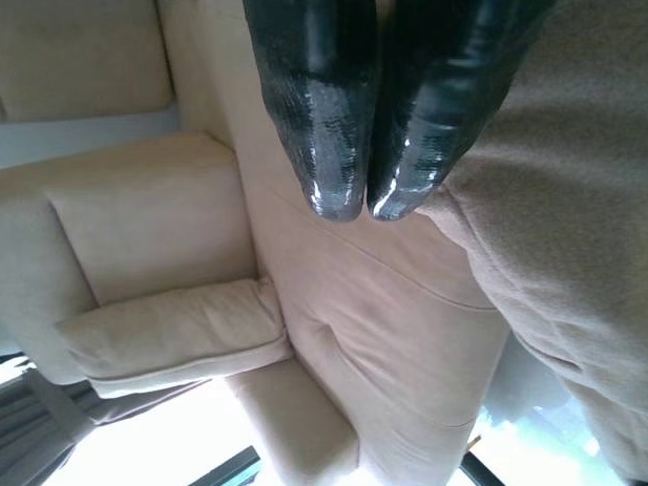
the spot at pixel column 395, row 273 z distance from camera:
59.6cm
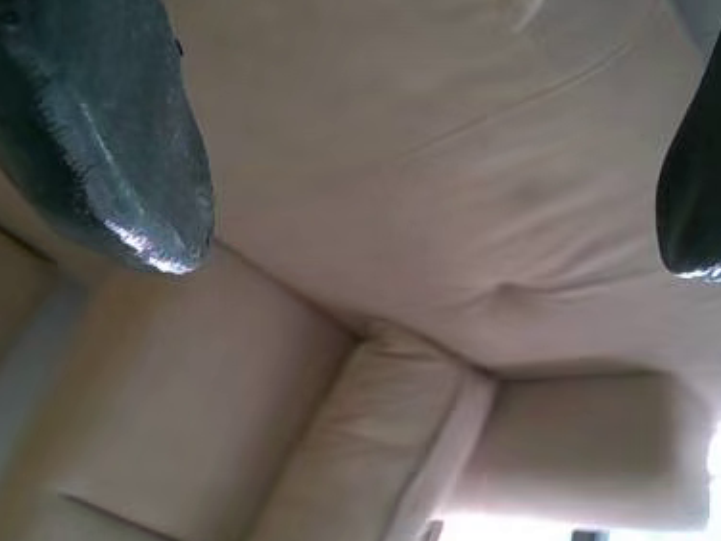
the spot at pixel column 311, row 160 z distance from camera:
84.8cm
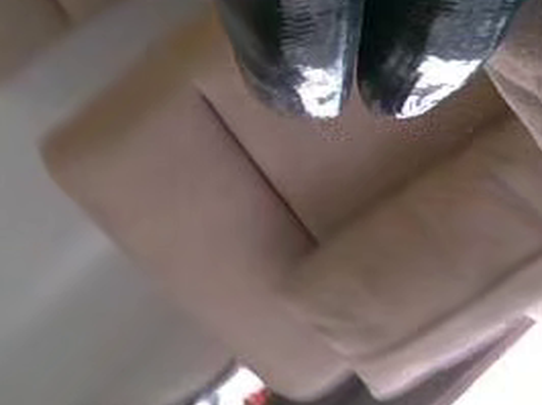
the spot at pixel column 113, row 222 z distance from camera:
99.9cm
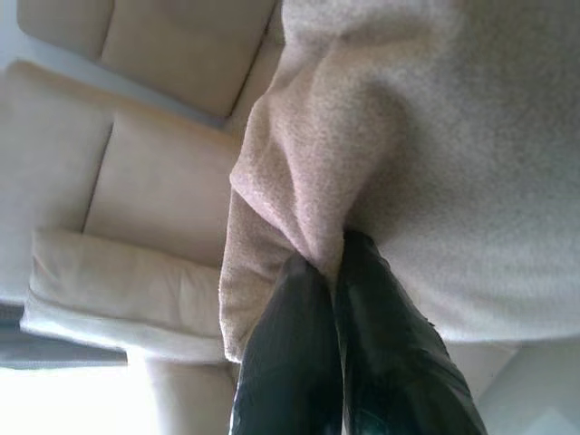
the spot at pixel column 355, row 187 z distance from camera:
7.1cm
